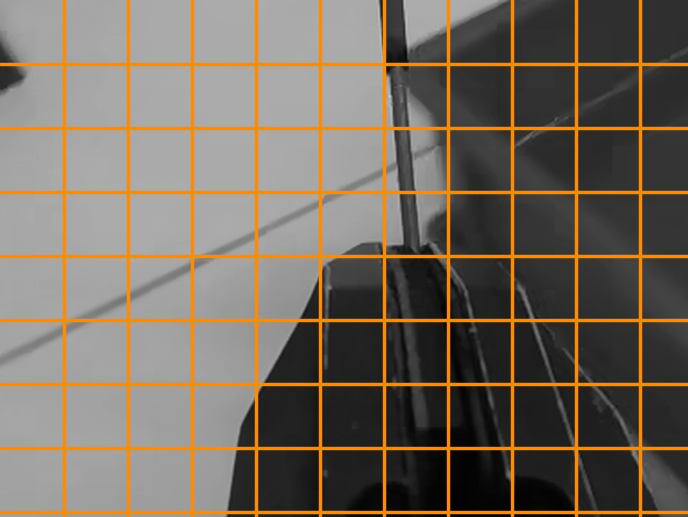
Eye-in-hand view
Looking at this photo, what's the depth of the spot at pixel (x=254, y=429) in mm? Around 63 millimetres.
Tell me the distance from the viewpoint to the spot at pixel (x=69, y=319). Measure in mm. That's 305 millimetres.
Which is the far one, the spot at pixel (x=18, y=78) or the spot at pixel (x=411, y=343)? That's the spot at pixel (x=18, y=78).
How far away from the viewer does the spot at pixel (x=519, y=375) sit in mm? About 63 millimetres from the camera.
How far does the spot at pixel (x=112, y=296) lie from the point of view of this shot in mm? Its depth is about 307 millimetres.
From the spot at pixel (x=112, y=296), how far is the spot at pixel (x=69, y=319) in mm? roughly 20 millimetres
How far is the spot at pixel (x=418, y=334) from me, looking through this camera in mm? The spot at pixel (x=418, y=334) sits about 69 millimetres away.
